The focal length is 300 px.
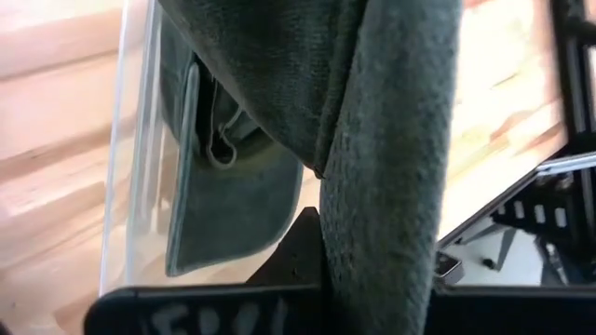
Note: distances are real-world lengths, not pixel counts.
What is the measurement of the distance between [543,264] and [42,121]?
6.152 feet

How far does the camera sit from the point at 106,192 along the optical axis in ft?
0.892

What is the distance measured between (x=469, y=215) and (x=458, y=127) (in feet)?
0.486

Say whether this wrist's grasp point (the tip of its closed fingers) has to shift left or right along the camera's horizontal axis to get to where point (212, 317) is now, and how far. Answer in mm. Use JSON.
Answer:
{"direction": "left", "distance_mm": 21}

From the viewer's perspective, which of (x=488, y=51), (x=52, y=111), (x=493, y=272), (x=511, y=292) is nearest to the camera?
(x=511, y=292)

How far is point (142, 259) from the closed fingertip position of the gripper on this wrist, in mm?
253

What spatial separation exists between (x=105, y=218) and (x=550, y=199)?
0.827m

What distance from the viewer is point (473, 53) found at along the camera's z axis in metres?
0.459

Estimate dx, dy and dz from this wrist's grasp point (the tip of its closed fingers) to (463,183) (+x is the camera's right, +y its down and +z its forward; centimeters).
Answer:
(24.9, 0.2, 36.9)

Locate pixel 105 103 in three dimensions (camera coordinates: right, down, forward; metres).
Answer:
(-0.173, -0.059, 0.265)

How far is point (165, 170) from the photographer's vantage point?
0.952 feet

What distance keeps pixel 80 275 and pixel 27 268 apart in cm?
3.9

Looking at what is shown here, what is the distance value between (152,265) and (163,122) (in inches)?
5.53

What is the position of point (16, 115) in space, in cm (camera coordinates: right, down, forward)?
(-22.9, -4.4, 24.0)

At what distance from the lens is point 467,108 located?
1.526ft

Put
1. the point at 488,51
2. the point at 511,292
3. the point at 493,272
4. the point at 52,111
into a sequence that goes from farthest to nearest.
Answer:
1. the point at 493,272
2. the point at 488,51
3. the point at 52,111
4. the point at 511,292

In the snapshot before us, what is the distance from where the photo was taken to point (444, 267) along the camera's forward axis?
1.329 ft

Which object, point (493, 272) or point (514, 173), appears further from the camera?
point (493, 272)

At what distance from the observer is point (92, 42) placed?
10.08 inches

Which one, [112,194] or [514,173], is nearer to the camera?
[112,194]

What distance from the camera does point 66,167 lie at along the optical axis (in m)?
0.257

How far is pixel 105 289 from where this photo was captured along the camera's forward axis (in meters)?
0.279

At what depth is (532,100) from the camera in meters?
0.535

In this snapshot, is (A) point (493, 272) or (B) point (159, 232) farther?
(A) point (493, 272)

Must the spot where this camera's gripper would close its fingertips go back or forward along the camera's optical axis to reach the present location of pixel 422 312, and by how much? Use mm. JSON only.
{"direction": "back", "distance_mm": 68}

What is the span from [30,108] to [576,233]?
929 mm

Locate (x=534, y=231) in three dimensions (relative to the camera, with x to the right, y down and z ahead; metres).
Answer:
(0.562, 0.146, 0.718)
